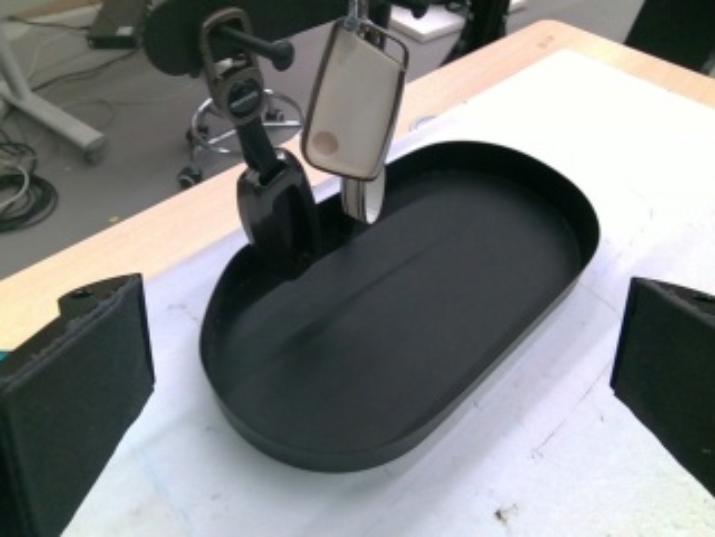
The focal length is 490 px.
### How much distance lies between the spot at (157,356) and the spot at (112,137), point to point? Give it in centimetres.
140.4

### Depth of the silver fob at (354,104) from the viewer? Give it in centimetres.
22.1

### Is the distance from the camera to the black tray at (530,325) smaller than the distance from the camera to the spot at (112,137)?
yep

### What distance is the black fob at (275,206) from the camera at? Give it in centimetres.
24.7

